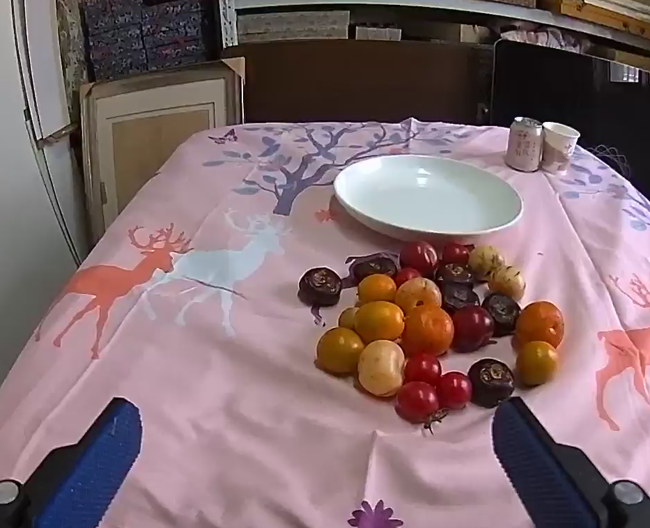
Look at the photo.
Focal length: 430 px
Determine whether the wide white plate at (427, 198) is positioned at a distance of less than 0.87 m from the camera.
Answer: yes
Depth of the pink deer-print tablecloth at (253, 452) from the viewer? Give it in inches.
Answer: 10.9 in
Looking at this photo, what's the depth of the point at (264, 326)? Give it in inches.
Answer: 15.3 in
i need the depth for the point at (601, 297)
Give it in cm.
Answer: 41.0 cm
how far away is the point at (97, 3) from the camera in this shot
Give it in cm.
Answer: 129.6 cm
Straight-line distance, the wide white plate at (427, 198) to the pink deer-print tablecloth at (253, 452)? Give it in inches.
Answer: 17.3 in
